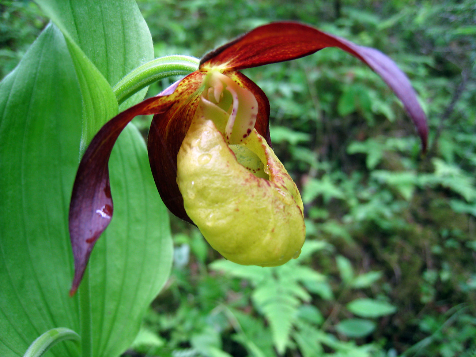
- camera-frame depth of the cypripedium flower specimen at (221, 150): 8.4 cm
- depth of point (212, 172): 8.1 cm
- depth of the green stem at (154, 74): 8.2 cm
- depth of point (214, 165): 8.1 cm
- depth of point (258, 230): 7.8 cm
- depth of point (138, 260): 11.8 cm
